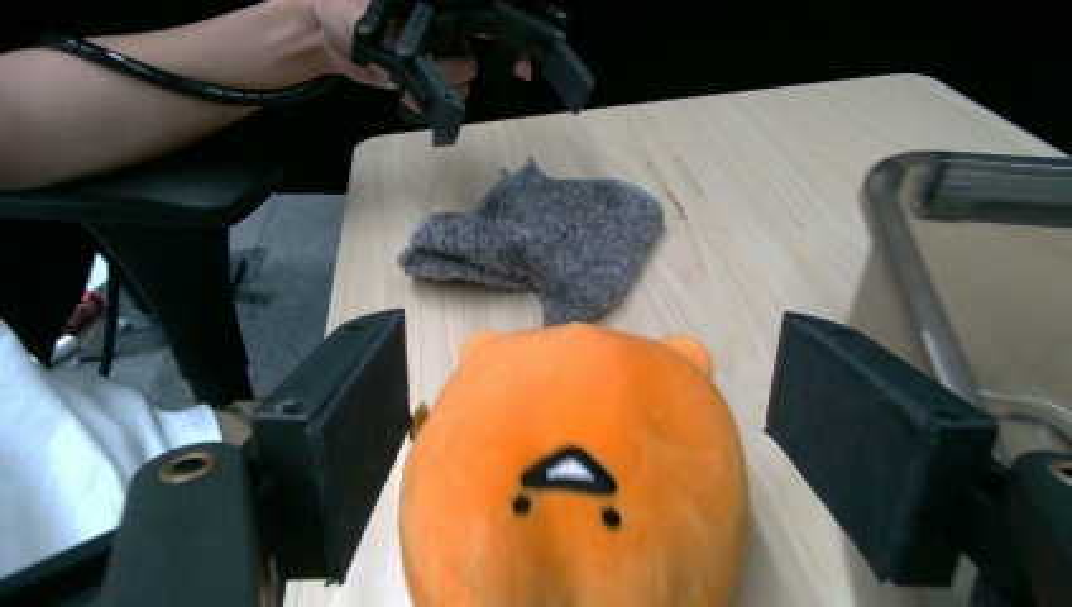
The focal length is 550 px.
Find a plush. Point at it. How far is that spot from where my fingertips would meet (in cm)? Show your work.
Where the fingertips would meet: at (579, 335), depth ≈ 11.2 cm
Plush: at (575, 486), depth ≈ 16.2 cm
Forward = object depth - fingertip depth = 16.2 - 11.2 = 5.0 cm
Right of the fingertips ≈ 0.3 cm
Down from the fingertips ≈ 4.7 cm
Distance = √(forward² + right² + down²) = √(5.0² + 0.3² + 4.7²) = 6.9 cm
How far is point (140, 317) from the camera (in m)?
1.34
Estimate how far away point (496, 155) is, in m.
0.51
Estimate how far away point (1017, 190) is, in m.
0.23
